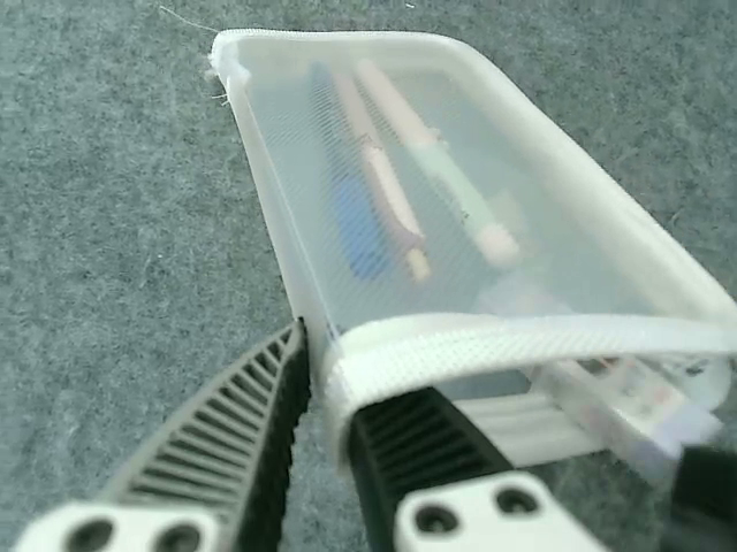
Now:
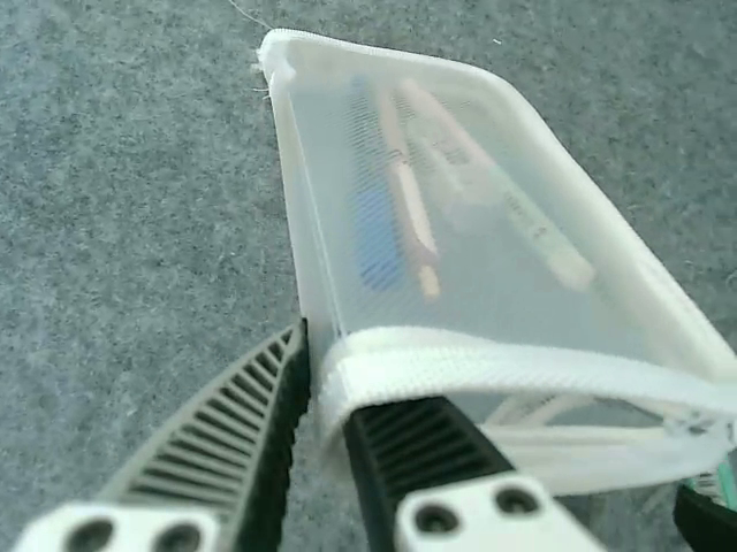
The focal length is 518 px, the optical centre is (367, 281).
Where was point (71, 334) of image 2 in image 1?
[4, 358]
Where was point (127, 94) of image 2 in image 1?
[30, 106]
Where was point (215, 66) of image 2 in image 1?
[119, 65]
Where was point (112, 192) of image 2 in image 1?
[27, 208]
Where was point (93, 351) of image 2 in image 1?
[28, 373]
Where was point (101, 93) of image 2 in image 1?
[3, 108]
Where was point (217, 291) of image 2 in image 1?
[149, 296]
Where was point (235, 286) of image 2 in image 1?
[167, 289]
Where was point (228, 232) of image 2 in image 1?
[153, 235]
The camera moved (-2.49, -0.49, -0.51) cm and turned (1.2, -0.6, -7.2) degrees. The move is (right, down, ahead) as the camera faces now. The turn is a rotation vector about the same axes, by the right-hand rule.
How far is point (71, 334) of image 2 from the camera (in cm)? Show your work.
In image 1: (4, 358)
Lens distortion: small
Corrected for the turn = (4, 358) rotated by (-1.2, 0.6, 7.2) degrees = (4, 323)
Shift in x = 4 - 71 = -67 px
Pixels from centre = 4 - 367 = -363 px
Depth = (focal length * move right - pixels from centre * move ahead) / shift = (518 * (-2.49) - (-363) * (-0.51)) / (-67) = (-1289.82 - 185.13) / (-67) = -1474.95 / (-67) = 22.0 cm
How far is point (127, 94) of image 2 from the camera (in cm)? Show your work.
In image 1: (30, 106)
Lens distortion: small
Corrected for the turn = (30, 106) rotated by (-1.2, 0.6, 7.2) degrees = (64, 79)
Shift in x = 64 - 127 = -63 px
Pixels from centre = 64 - 367 = -303 px
Depth = (focal length * move right - pixels from centre * move ahead) / shift = (518 * (-2.49) - (-303) * (-0.51)) / (-63) = (-1289.82 - 154.53) / (-63) = -1444.35 / (-63) = 22.9 cm
